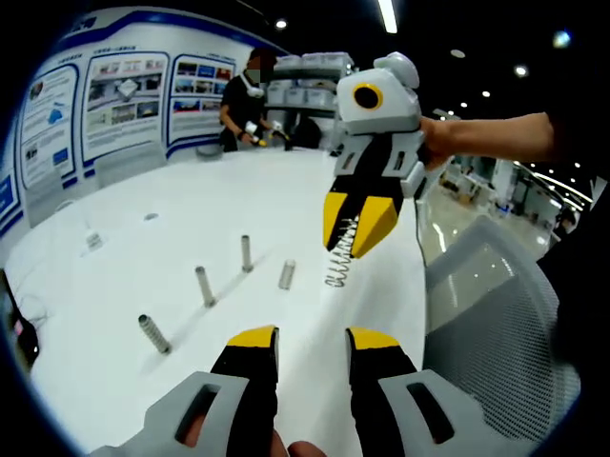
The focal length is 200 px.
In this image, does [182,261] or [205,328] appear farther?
[182,261]

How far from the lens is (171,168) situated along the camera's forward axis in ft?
2.650

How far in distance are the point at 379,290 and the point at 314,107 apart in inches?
92.98

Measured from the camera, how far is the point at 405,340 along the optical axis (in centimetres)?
20.7

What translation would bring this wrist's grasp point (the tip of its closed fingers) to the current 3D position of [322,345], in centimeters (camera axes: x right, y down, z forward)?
(1.2, 6.4, 8.3)

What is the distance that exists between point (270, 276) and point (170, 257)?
179mm

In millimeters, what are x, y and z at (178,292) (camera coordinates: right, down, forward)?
(-177, 80, 226)

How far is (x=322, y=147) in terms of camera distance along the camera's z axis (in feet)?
7.368

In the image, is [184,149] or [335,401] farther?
[184,149]

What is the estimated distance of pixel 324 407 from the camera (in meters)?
0.136

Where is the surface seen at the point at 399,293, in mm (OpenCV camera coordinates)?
(140, 93, 281)

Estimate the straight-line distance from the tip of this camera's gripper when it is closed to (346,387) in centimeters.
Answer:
10.7

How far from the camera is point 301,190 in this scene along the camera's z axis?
2.085 ft

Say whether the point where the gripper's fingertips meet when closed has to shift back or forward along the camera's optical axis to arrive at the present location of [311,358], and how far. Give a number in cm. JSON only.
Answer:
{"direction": "forward", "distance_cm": 6.8}

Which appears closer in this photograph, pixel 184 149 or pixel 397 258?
pixel 397 258

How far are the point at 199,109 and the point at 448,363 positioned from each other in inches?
106.71

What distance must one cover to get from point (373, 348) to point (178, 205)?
0.544 meters

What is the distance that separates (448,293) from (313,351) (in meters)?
0.240

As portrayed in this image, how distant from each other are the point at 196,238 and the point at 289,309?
22.9 cm

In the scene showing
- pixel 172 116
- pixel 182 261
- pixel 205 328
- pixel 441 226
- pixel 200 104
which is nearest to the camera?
pixel 205 328

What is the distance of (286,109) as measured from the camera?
2.394 m

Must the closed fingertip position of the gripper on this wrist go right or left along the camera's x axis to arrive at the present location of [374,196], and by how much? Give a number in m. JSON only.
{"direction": "right", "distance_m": 0.045}

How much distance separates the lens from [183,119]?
5.450 feet

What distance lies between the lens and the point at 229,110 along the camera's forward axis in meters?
1.141

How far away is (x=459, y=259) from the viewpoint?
0.280 meters

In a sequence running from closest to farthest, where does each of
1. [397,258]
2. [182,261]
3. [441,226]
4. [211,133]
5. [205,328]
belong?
[205,328] → [182,261] → [397,258] → [211,133] → [441,226]

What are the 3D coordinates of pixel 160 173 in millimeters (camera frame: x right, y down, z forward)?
(-679, -275, 713)
